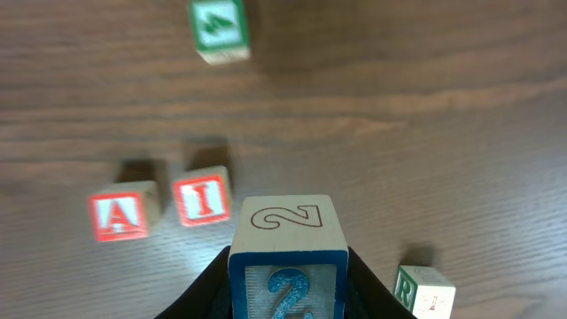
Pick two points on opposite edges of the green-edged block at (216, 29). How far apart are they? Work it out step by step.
Physical size ≈ 3.0 cm
Endpoints: (193, 33), (246, 25)
Size in pixels = sqrt((246 - 193)^2 + (33 - 25)^2) = 54 px
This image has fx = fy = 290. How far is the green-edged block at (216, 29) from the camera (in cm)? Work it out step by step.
Depth = focal length * physical size / size in pixels = 290 * 3.0 / 54 = 16.1 cm
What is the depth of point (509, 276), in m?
0.249
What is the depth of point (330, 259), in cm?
7.4
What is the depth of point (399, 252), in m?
0.233
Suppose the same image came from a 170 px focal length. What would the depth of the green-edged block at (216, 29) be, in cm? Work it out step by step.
Depth = focal length * physical size / size in pixels = 170 * 3.0 / 54 = 9.4 cm
